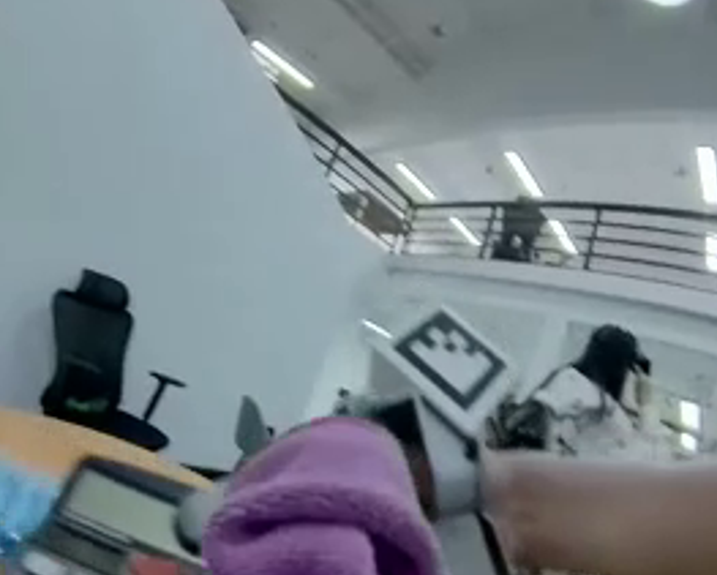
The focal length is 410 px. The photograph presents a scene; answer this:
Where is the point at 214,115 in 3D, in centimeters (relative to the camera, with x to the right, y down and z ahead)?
(-85.0, -108.5, 243.7)

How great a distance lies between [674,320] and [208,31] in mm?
3951

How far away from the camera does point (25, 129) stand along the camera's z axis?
1.70 m

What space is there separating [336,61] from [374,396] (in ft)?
21.32

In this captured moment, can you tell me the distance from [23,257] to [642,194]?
6.36 metres

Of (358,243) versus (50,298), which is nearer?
(50,298)

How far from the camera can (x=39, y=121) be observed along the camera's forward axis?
1.75 meters

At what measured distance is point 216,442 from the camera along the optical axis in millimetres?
2654

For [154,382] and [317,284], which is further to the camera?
[317,284]

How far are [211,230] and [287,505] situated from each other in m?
2.63

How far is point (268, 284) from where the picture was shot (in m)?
2.87

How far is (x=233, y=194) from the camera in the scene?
2.60m

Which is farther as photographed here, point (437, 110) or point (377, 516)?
point (437, 110)

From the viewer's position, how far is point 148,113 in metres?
2.16

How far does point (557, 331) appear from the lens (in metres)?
3.66

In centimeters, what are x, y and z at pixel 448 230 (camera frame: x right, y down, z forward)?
(116.2, -75.6, 545.0)

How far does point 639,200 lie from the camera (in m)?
5.10
